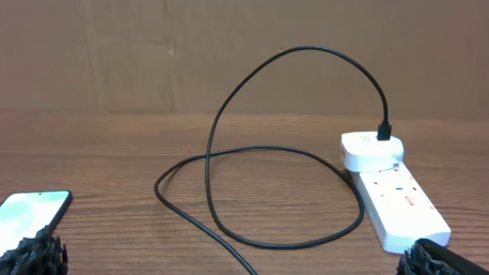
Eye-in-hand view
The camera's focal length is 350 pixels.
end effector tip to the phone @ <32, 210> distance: 37.5 cm
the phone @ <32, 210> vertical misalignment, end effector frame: 17.1 cm down
